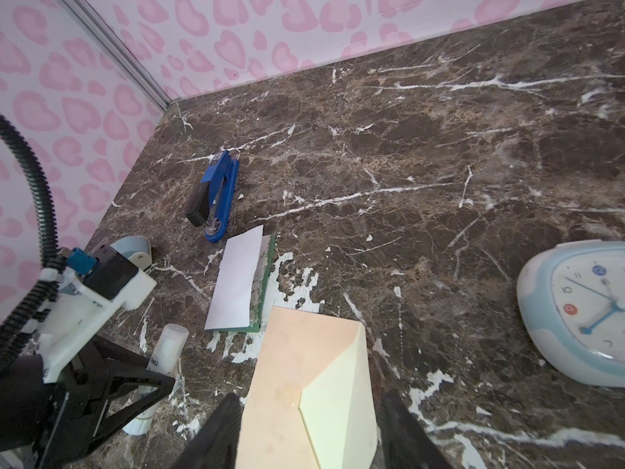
* **the spot at 48,81 distance from lens (centimetres):** 54
* **the spot at 190,293 distance from lens (centimetres):** 38
* **the spot at 270,442 distance from lens (centimetres):** 26
* **the spot at 100,270 distance from lens (centimetres):** 20
* **the spot at 377,219 distance from lens (centimetres):** 32
* **the spot at 500,282 distance from lens (centimetres):** 25
